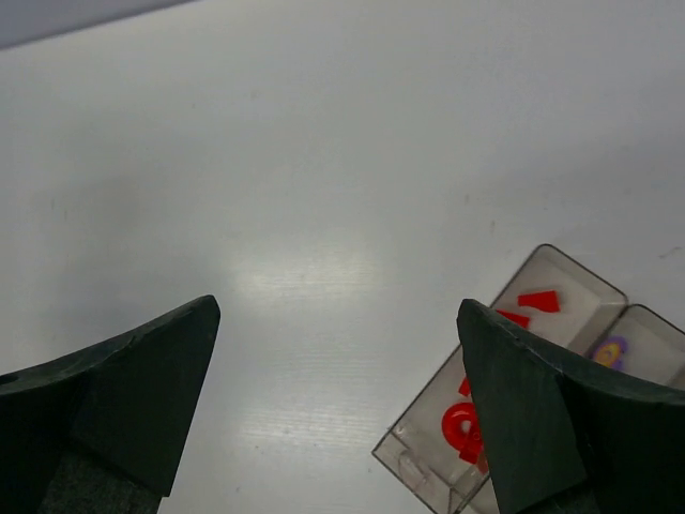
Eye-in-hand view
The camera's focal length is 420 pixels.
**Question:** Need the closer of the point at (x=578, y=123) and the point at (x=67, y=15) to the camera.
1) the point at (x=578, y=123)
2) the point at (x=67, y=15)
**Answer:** 1

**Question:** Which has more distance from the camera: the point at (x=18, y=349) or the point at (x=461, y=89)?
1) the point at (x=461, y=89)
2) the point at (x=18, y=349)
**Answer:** 2

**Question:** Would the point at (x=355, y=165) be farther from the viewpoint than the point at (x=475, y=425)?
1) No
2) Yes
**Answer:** 2

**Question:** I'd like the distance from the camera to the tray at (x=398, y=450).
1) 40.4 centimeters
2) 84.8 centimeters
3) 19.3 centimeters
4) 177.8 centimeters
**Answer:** 1

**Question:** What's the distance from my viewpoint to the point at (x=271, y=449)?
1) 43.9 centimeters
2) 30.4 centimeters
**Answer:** 1

